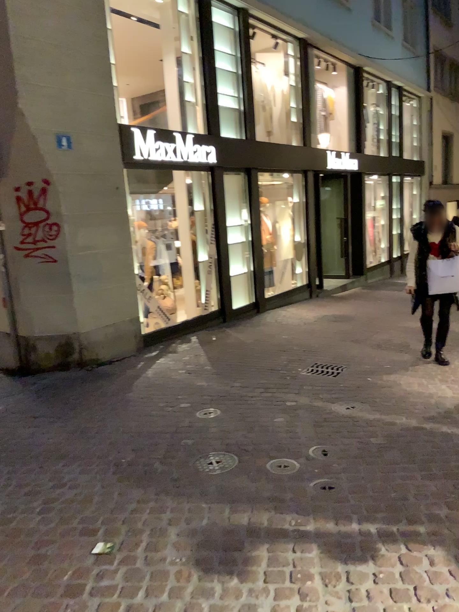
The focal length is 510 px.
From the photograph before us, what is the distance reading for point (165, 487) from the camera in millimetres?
2947

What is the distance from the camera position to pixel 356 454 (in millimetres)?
3238

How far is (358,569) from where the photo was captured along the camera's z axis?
7.02ft

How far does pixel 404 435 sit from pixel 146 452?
1.76 metres

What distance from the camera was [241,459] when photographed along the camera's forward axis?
3.28 m

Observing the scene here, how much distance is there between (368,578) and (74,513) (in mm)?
1528

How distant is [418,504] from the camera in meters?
2.59

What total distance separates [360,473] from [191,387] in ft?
7.28

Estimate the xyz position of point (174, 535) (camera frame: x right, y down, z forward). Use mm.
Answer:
(-261, 1145, 2467)

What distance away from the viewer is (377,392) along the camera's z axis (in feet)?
14.5

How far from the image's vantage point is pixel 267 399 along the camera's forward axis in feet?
14.6

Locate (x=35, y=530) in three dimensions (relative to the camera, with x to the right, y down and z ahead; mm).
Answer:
(-971, 1166, 2566)

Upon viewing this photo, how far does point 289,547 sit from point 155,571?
23.9 inches

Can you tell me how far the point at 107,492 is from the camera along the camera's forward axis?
115 inches

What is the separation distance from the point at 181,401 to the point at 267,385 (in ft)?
2.88

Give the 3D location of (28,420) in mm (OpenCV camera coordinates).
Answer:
(-1617, 983, 4121)

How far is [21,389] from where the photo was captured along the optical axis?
4.93m
